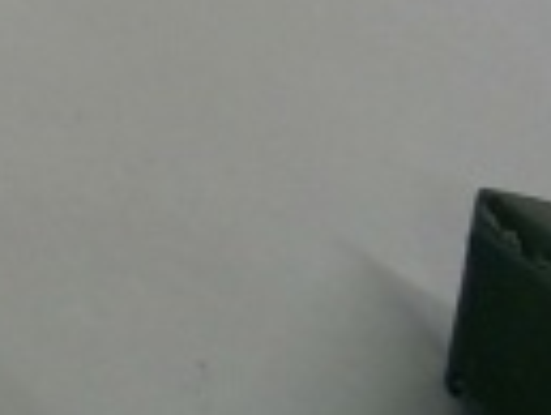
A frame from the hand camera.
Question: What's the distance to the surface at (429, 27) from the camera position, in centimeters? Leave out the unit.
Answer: 13.9

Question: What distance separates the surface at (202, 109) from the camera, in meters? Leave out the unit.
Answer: 0.124

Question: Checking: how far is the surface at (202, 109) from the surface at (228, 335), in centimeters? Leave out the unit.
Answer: 3.1

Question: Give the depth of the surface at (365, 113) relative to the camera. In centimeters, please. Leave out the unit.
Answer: 12.9

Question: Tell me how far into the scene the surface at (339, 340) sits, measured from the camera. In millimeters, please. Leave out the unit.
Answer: 112

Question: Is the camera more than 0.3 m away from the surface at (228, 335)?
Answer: No.

